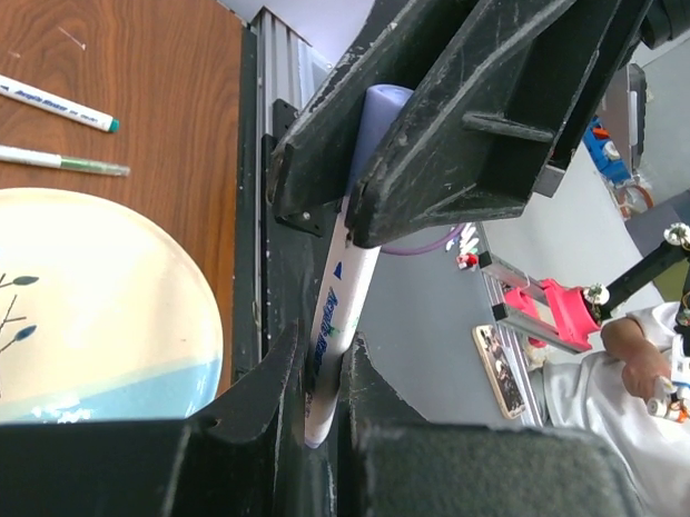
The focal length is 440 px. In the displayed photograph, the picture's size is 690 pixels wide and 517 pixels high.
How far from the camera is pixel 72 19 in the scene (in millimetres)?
403

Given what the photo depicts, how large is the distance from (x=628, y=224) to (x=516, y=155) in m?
2.671

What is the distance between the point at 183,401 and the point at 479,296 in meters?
0.611

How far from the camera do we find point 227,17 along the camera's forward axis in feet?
1.970

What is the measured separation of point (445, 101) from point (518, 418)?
0.727 meters

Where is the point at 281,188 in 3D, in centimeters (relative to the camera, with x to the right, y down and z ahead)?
(-1.2, -1.3, 8.3)

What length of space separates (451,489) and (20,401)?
0.974 feet

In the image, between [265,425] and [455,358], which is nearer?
[265,425]

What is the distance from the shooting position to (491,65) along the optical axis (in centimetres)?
8.6

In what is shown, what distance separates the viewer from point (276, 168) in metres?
0.083

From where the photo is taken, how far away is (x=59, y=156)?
0.327 metres

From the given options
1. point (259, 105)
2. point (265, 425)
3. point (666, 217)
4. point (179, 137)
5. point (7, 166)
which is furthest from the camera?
point (666, 217)

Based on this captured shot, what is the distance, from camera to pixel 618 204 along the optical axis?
93.72 inches

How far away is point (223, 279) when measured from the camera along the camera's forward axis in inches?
15.79

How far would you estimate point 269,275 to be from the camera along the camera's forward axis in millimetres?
443

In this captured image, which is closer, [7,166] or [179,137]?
[7,166]

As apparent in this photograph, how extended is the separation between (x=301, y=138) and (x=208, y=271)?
33.3cm

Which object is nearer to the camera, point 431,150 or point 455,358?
point 431,150

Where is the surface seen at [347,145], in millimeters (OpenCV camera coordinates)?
(1, -24, 93)

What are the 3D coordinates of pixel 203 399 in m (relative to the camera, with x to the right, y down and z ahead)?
(-0.106, 0.106, 0.323)

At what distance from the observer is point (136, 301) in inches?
12.69

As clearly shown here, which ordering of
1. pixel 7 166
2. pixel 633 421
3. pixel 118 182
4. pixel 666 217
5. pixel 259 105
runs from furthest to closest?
pixel 666 217
pixel 633 421
pixel 259 105
pixel 118 182
pixel 7 166
